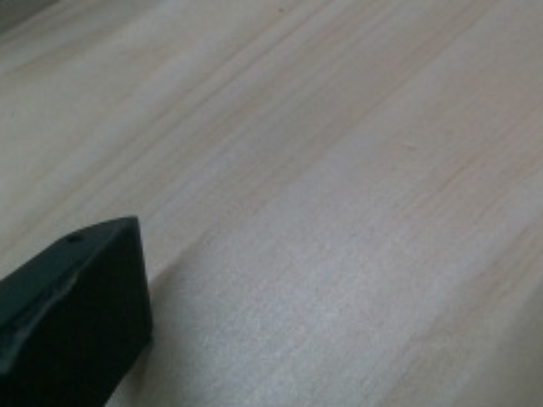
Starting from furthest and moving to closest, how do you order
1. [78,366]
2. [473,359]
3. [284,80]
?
[284,80] → [473,359] → [78,366]

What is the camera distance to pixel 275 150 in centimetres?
15.8

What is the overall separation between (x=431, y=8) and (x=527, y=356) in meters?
0.125

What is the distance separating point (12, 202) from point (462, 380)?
13.9 centimetres

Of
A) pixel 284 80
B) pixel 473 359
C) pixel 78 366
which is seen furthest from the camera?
pixel 284 80

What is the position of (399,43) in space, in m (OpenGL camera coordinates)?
(0.044, 0.056, -0.172)

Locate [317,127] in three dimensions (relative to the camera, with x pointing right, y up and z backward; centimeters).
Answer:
(1.5, 2.4, -16.0)

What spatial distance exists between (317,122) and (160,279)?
6.6cm

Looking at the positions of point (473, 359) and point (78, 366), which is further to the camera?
point (473, 359)

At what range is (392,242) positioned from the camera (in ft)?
0.454

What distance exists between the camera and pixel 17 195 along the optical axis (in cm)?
16.6

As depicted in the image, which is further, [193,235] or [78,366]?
[193,235]

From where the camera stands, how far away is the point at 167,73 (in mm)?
180

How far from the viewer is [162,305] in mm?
141

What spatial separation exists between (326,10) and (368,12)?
15 millimetres

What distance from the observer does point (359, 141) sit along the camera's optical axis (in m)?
0.155

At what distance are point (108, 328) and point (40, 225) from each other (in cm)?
8.6

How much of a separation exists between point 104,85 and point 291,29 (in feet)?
0.220

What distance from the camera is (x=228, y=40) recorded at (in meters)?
0.183

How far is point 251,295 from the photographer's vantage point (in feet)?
0.452

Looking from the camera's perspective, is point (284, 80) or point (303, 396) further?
point (284, 80)

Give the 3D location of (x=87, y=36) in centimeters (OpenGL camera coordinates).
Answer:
(-6.6, 6.1, -19.4)

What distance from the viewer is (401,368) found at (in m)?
0.123
